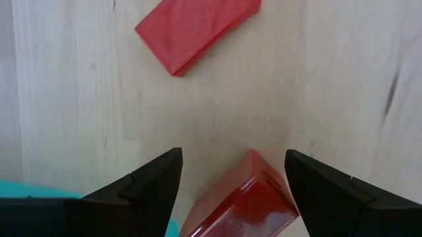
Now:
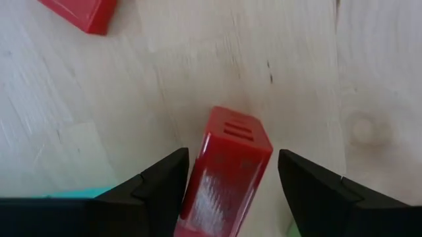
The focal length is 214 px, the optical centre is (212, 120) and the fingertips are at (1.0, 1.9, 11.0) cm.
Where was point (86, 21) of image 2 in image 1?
[175, 67]
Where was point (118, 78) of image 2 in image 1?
[178, 112]
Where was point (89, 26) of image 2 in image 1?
[175, 71]
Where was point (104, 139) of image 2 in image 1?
[143, 159]
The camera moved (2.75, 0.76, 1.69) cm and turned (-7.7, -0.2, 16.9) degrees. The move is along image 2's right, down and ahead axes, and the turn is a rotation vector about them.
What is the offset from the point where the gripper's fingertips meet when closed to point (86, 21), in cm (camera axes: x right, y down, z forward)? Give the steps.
Match in image 1: (175, 67)
Lens distortion: small
With the camera's turn undone = (175, 67) rotated by (7.7, 0.2, -16.9) degrees = (156, 49)
Parallax in x = 156 - 86 = 70 px
Pixels from centre = 156 - 212 = -56 px
Depth = (focal length * move right - pixels from centre * move ahead) / parallax = (214 * 2.75 - (-56) * 1.69) / 70 = (588.5 - (-94.64)) / 70 = 683.14 / 70 = 9.8 cm
Right of the camera = (x - centre x) * depth / focal length = (86 - 212) * 9.8 / 214 = -5.8 cm
Down from the camera = (y - centre y) * depth / focal length = (21 - 120) * 9.8 / 214 = -4.5 cm
From the fingertips = (right, down, depth) - fingertips = (-5.8, -4.5, 9.8) - (1.0, 1.9, 11.0) = (-6.8, -6.4, -1.2) cm
Would closing now pinch that exact spot? no
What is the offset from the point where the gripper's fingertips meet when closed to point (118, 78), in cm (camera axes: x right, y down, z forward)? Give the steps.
Match in image 1: (178, 112)
Lens distortion: small
With the camera's turn undone = (178, 112) rotated by (7.7, 0.2, -16.9) degrees = (173, 94)
Parallax in x = 173 - 118 = 55 px
Pixels from centre = 173 - 212 = -39 px
Depth = (focal length * move right - pixels from centre * move ahead) / parallax = (214 * 2.75 - (-39) * 1.69) / 55 = (588.5 - (-65.91)) / 55 = 654.41 / 55 = 11.9 cm
Right of the camera = (x - centre x) * depth / focal length = (118 - 212) * 11.9 / 214 = -5.2 cm
Down from the camera = (y - centre y) * depth / focal length = (78 - 120) * 11.9 / 214 = -2.3 cm
From the fingertips = (right, down, depth) - fingertips = (-5.2, -2.3, 11.9) - (1.0, 1.9, 11.0) = (-6.2, -4.2, 0.9) cm
Would closing now pinch that exact spot? no
